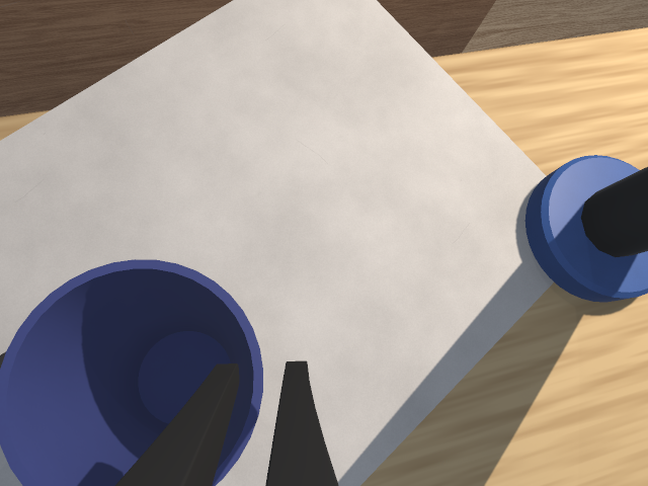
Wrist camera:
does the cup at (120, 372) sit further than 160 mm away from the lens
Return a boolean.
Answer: true
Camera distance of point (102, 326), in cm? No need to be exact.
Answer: 18 cm
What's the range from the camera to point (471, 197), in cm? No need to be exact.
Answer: 30 cm
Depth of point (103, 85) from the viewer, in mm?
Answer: 280 mm
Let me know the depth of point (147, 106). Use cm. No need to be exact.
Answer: 28 cm
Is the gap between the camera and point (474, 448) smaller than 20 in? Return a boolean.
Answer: true
